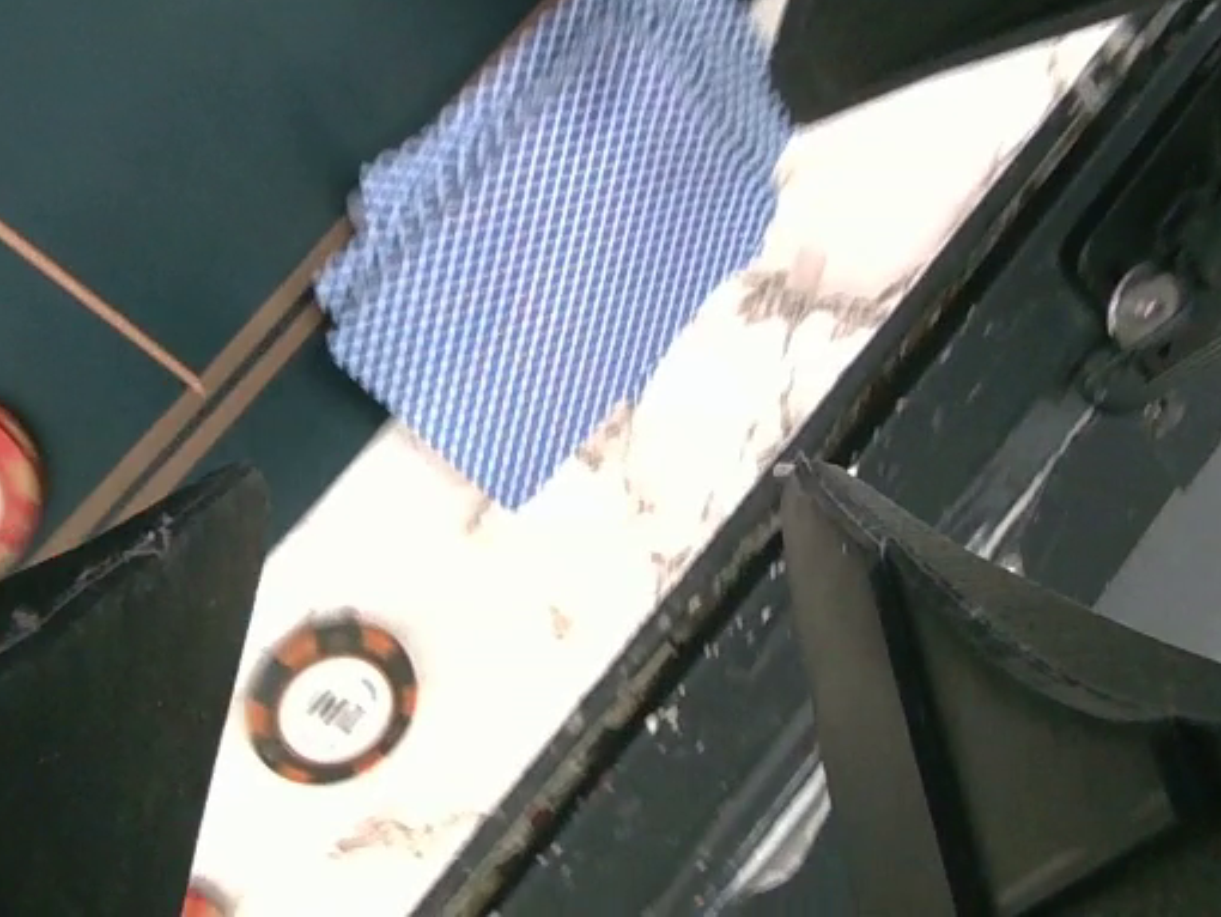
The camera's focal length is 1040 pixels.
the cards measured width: 7.6 centimeters.
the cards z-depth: 23.9 centimeters.
